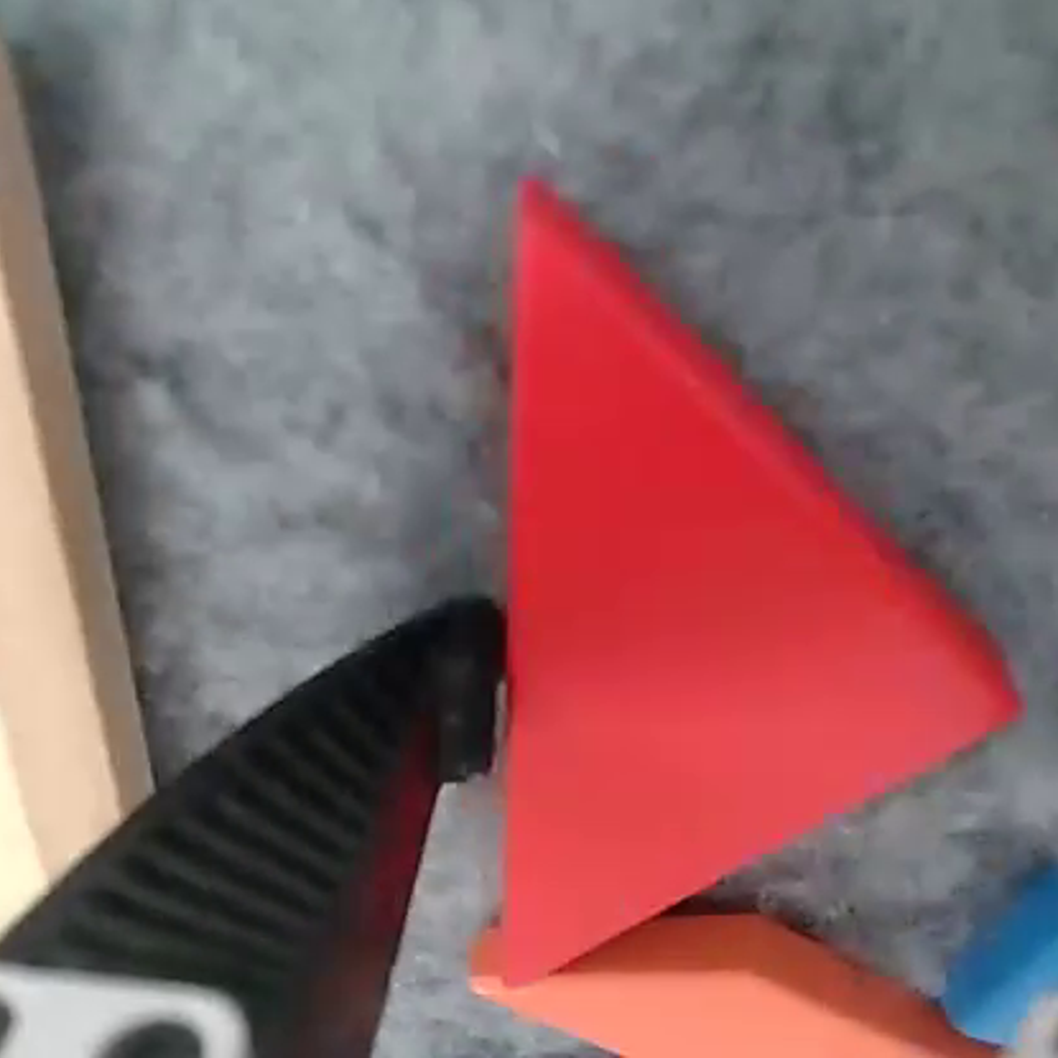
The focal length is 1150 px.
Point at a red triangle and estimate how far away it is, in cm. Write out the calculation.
Location: (704, 628)
Edge pixels: (509, 582), (937, 588)
Size in pixels = sqrt((937 - 509)^2 + (588 - 582)^2) = 428 px
True size: about 4.1 cm
Distance from the camera = focal length * true size / size in pixels = 1150 * 4.1 / 428 = 11.0 cm
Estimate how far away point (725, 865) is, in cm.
12.4
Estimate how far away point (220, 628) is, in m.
0.120
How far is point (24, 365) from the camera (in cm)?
9.4
